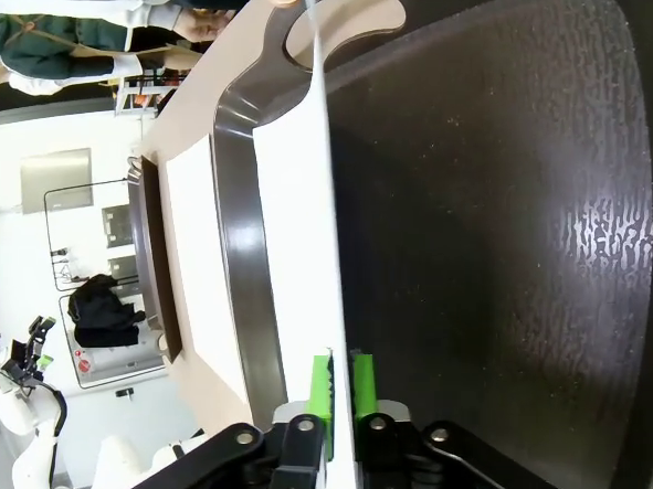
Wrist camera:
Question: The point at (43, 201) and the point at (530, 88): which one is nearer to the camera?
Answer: The point at (530, 88)

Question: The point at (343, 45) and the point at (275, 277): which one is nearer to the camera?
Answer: The point at (343, 45)

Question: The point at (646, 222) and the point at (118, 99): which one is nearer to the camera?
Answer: The point at (646, 222)

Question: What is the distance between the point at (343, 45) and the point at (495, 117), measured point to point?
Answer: 91 millimetres

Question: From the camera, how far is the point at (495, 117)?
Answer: 122 millimetres

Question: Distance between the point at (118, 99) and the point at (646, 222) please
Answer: 3619 millimetres

